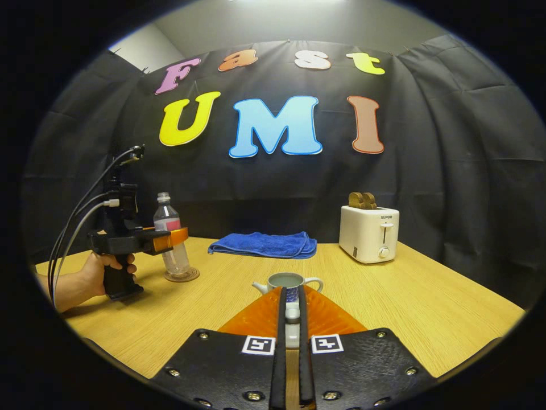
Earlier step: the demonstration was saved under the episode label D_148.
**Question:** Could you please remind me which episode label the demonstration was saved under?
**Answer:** D_148

**Question:** How far from the camera would you say the white teapot located at [289, 280] is? Report lengths in centimetres. Roughly is fine.
**Answer:** 28

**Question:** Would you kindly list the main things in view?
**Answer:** Toaster with bread, towel, bottle, coaster, teapot, table, colourful letters, hand-held gripper, hand

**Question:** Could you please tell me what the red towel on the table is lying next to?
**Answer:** The towel on the table is actually blue, not red.

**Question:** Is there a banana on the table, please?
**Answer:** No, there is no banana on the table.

**Question:** In three-dimensional space, how far apart are the folded blue cloth located at [264, 245] and the wooden table located at [426, 307]? Report lengths in centimetres. Roughly is fine.
**Answer:** 48

